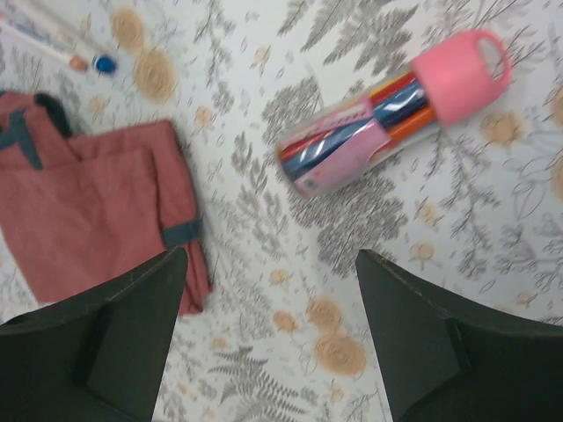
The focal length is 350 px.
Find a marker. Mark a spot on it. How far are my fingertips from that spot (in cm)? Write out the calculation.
Where the fingertips would meet: at (271, 255), depth ≈ 14.9 cm
Marker: at (62, 32), depth ≈ 27.5 cm
Ahead = object depth - fingertip depth = 27.5 - 14.9 = 12.6 cm
Right of the fingertips ≈ -17.0 cm
Down from the fingertips ≈ -16.4 cm
Distance = √(ahead² + right² + down²) = √(12.6² + (-17.0)² + (-16.4)²) = 26.8 cm
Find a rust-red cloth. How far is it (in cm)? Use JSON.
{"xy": [112, 189], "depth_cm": 29.8}
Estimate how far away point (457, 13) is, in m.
0.20
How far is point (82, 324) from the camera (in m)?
0.07
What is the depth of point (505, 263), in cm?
23.0
